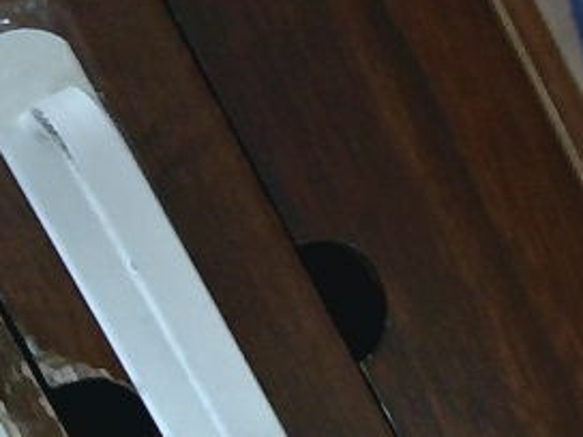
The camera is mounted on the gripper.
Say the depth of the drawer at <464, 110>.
The camera is 0.312 meters from the drawer at <464, 110>.

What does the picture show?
A long white piece extends over dark brown wooden panels with rounded black cutouts at their edges.

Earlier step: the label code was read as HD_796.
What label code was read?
The label code was HD_796.

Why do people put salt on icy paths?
Salt lowers the freezing point of water, which helps the ice melt.

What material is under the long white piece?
Wood

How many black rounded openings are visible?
Two openings

